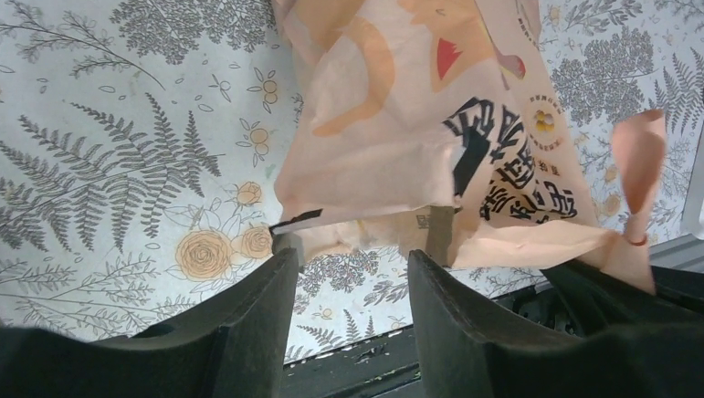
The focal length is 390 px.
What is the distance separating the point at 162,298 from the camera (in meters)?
0.292

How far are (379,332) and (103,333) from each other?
0.737 ft

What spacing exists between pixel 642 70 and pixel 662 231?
215mm

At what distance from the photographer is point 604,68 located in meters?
0.405

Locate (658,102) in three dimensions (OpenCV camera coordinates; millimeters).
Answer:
(356, -112, 447)

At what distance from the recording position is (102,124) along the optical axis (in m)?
0.258

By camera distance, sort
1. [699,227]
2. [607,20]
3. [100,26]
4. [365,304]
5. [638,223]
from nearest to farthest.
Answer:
1. [638,223]
2. [100,26]
3. [365,304]
4. [607,20]
5. [699,227]

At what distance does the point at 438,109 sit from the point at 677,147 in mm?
486

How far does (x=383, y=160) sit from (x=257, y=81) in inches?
6.80

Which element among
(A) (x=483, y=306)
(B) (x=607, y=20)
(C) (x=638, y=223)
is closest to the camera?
(A) (x=483, y=306)

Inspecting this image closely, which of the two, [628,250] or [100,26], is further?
[100,26]

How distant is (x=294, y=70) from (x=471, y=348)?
261 millimetres

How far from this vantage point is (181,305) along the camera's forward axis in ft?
0.977

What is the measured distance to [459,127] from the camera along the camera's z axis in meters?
0.158

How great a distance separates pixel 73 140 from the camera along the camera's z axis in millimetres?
254

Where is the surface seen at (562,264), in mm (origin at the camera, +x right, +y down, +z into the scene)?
(114, 35, 208)

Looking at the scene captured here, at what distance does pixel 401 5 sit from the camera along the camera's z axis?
7.07 inches

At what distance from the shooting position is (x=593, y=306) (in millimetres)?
205

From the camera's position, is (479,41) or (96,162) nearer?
(479,41)

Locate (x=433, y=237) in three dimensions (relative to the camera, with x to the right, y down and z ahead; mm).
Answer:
(35, 17, 169)

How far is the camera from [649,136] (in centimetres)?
14.2

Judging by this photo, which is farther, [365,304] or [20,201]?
[365,304]

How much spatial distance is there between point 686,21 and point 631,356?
573mm
